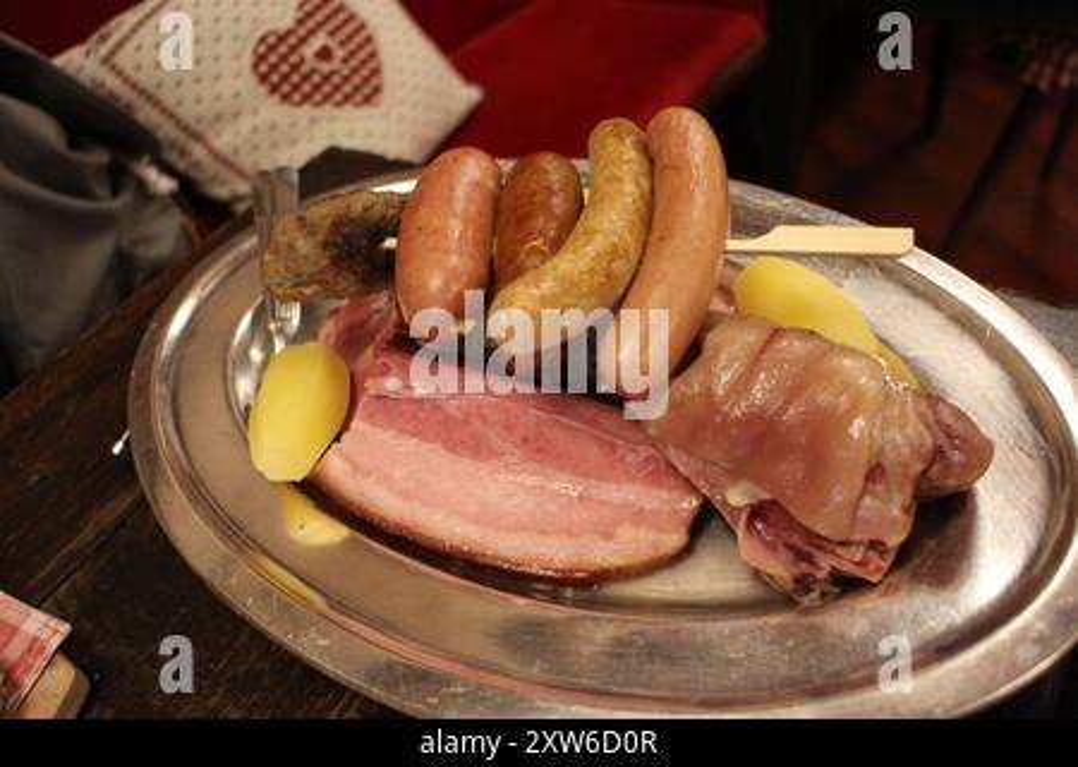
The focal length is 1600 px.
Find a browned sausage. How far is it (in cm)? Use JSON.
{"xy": [676, 238], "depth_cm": 60.2}
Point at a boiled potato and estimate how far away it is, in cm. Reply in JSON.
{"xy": [810, 307], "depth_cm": 65.9}
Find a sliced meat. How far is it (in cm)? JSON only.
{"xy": [504, 478], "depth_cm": 61.2}
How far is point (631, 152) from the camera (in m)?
0.636
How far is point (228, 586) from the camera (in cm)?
57.3
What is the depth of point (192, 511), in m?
0.601
